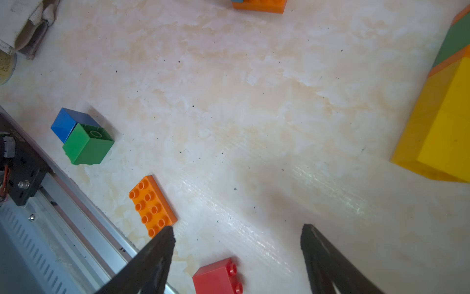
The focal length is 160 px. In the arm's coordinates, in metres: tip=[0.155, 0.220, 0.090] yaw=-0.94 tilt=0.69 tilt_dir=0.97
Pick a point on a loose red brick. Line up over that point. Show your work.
Loose red brick: pixel (218, 276)
Going straight down, the gripper lands at: (256, 208)
Offset right in the picture ≈ -0.035 m
Offset up in the picture ≈ -0.058 m
Picture right, in the arm's axes = (cos(yaw), sin(yaw)) = (cos(-0.94), sin(-0.94)) = (0.590, -0.808)
Picture up, in the arm's axes = (-sin(yaw), cos(yaw)) = (0.808, 0.590)
Move = offset right · picture right + offset up · picture up = -0.035 · (0.590, -0.808) + (-0.058) · (0.808, 0.590) = (-0.068, -0.006) m
New position = tip + move = (0.155, 0.220) + (-0.068, -0.006) = (0.087, 0.214) m
Length of the move = √((-0.068)² + (-0.006)²) = 0.068 m
Lined up already (within 0.02 m)? 0.068 ≥ 0.02, so no
